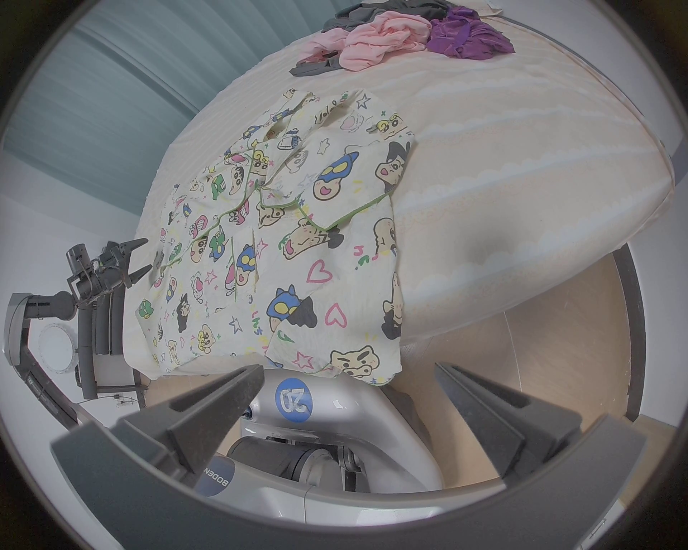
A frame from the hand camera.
1. Would you say point (358, 362) or point (323, 133) is farther from the camera?
Probably point (323, 133).
2. How far back from the lens is point (426, 423)? (Unit: m)
0.424 m or so.
3. How far does point (330, 115) lie from the point of view of this shot? (Unit: m)
Somewhere near 0.222 m.
4. Give the depth of point (258, 323) relative to the camera. (Unit: m)
The camera is 0.185 m from point (258, 323).
5. Please report the distance between the lens and point (229, 357). (Unit: m)
0.203 m, roughly.
6. Quick one: depth of point (445, 188)? (Unit: m)
It's roughly 0.146 m from the lens.
